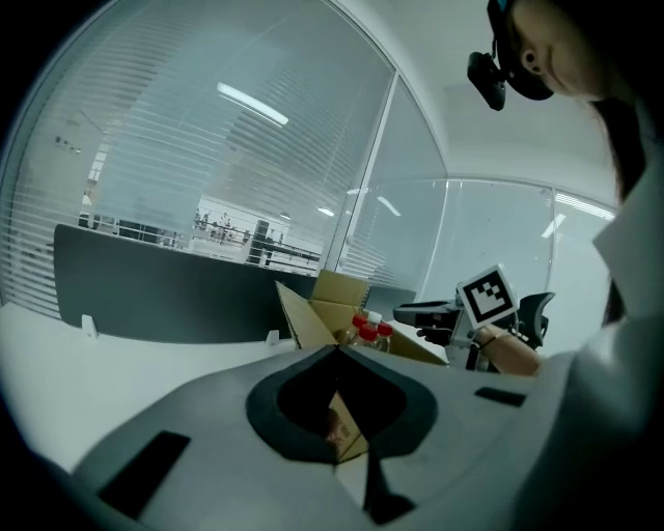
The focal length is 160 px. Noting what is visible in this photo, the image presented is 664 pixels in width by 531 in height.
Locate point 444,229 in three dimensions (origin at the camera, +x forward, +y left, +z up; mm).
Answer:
(1437, -1162, 386)

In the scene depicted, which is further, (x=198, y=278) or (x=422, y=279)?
(x=422, y=279)

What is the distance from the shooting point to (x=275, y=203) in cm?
44.8

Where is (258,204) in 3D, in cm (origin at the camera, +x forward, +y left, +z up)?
(42.0, 22.4, 18.2)

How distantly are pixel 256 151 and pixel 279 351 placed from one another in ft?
2.013

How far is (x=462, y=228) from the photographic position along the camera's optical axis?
51.76 inches

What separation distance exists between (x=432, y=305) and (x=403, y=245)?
0.788 metres

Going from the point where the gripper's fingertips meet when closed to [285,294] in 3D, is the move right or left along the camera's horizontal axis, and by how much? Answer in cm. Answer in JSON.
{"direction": "left", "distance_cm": 11.3}

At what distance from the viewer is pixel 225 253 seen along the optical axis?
0.393 m

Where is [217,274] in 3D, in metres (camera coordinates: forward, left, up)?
(0.332, 0.288, -0.020)

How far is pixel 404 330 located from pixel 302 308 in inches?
36.95

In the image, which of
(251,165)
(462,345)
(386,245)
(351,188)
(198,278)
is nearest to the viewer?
(462,345)

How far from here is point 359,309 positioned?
0.489m

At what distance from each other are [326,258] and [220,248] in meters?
0.379

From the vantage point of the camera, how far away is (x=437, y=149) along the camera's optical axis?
1.132 meters

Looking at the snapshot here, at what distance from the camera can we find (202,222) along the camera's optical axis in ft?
1.104

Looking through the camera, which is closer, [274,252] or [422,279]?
[274,252]

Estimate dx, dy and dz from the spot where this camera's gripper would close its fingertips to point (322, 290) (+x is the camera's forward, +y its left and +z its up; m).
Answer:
(0.306, 0.042, -0.013)

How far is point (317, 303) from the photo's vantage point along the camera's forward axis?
0.418 meters

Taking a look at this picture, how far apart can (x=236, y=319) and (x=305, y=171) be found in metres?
0.511

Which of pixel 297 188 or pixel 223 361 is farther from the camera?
pixel 297 188

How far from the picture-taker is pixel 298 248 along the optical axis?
0.539 metres

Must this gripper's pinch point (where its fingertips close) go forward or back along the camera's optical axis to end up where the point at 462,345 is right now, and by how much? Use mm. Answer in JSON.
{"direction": "forward", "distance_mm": 62}

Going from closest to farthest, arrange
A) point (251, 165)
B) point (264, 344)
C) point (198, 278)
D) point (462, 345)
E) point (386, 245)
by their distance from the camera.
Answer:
point (462, 345)
point (198, 278)
point (251, 165)
point (264, 344)
point (386, 245)

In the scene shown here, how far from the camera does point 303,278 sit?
0.508m

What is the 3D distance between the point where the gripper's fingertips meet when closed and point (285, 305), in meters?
0.169

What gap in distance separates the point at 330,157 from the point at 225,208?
403mm
